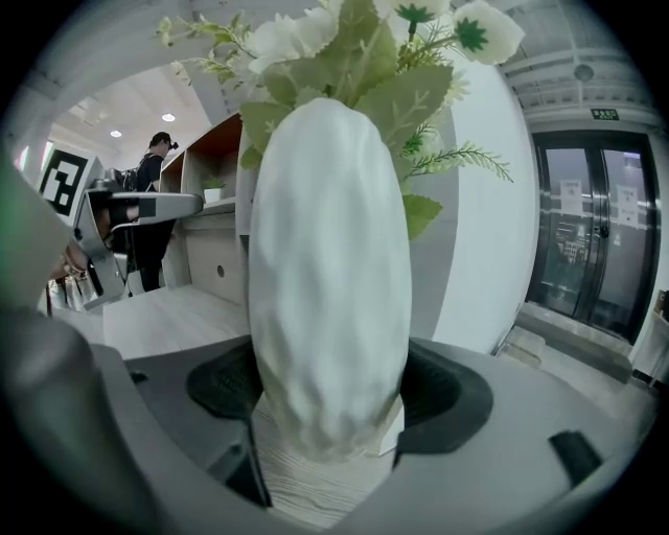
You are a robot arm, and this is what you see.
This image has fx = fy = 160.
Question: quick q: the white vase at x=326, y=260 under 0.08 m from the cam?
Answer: Yes.

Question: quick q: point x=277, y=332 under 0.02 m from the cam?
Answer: No.

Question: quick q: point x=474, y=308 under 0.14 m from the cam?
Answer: No.

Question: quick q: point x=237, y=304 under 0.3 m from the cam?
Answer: No.

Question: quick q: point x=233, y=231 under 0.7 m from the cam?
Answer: Yes.

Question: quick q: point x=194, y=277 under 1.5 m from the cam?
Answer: Yes.

